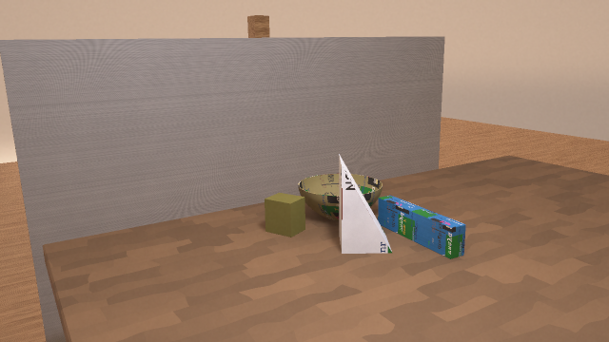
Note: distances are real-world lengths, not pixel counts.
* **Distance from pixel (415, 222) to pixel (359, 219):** 9.0 cm
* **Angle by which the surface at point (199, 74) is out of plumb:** 0°
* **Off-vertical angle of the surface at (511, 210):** 90°
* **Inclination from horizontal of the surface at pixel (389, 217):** 90°
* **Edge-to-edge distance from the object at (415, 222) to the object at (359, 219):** 1.4 cm
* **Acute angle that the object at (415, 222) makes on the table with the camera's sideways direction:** 61°
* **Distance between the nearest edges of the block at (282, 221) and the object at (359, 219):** 5.2 cm
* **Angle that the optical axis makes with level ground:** 14°
